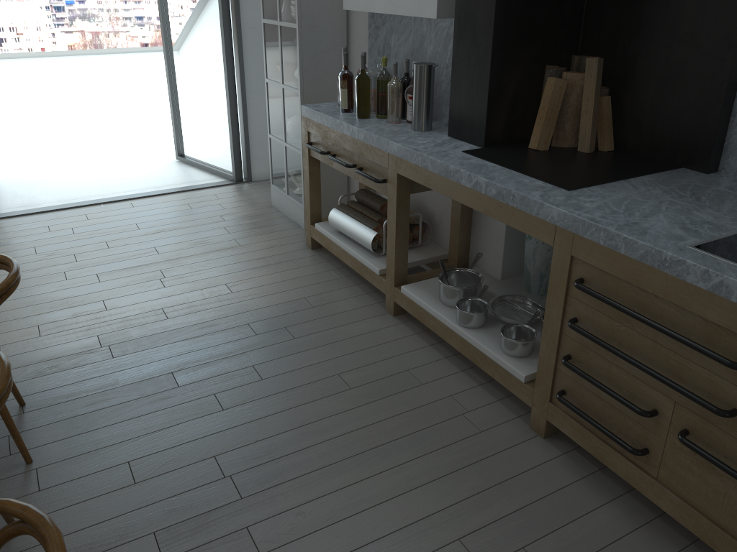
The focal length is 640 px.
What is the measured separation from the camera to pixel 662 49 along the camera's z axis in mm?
2724

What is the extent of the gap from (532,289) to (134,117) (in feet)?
21.8

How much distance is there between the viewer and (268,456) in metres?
2.48

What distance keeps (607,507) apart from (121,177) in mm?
5016

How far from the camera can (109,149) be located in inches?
266

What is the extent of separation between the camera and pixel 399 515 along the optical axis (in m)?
2.21

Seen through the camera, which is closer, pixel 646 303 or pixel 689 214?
pixel 646 303

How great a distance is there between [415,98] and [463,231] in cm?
78

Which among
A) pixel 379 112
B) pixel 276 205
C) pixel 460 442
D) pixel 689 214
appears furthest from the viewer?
pixel 276 205

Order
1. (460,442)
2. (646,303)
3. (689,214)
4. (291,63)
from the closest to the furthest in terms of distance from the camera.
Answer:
(646,303), (689,214), (460,442), (291,63)

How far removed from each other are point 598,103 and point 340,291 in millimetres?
1742

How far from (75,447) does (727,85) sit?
2942mm

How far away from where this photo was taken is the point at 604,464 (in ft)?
8.03

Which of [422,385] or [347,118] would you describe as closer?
[422,385]

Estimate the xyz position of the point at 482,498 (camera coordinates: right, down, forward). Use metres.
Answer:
(0.41, 0.87, 2.29)

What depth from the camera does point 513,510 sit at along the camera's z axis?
2235 mm

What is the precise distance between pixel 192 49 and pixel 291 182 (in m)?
6.05

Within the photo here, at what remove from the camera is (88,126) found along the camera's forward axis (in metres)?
7.81

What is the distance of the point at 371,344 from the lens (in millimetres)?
3233

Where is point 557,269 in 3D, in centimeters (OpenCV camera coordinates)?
(69, 4, 232)

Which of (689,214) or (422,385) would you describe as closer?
(689,214)

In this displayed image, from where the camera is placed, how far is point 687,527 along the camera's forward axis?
6.69 feet

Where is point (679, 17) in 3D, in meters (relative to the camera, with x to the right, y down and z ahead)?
(1.28, -0.99, 2.63)
